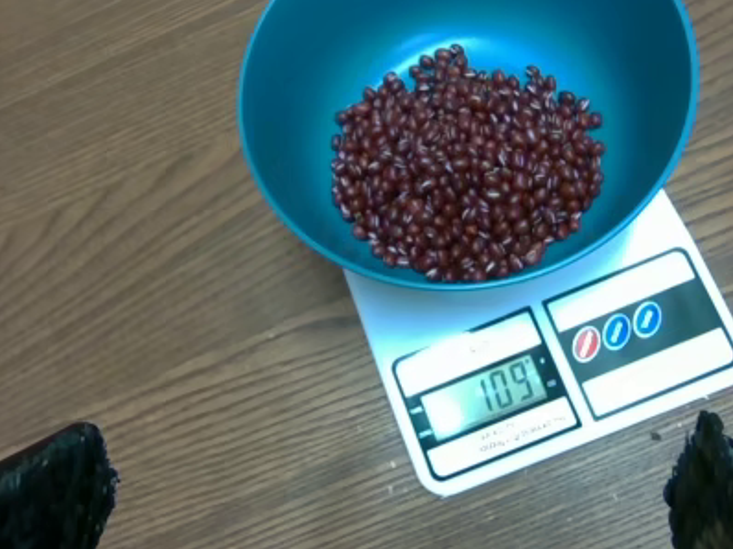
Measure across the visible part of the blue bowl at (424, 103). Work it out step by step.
Real size ~ 16.6 cm
Opposite edges: (238, 103), (695, 103)
Apparent size = 695 - 238 = 457 px
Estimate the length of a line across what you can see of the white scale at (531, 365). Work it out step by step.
Real size ~ 15.2 cm
Opposite edges: (384, 389), (705, 269)
Apparent size = sqrt((705 - 384)**2 + (389 - 269)**2) = 343 px
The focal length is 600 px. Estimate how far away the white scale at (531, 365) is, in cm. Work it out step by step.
Distance = focal length * real size / apparent size = 600 * 15.2 / 343 = 26.6 cm
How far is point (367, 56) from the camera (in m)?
0.290
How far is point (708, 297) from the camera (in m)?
0.261
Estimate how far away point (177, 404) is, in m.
0.301
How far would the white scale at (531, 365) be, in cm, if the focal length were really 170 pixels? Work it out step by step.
Distance = focal length * real size / apparent size = 170 * 15.2 / 343 = 7.5 cm
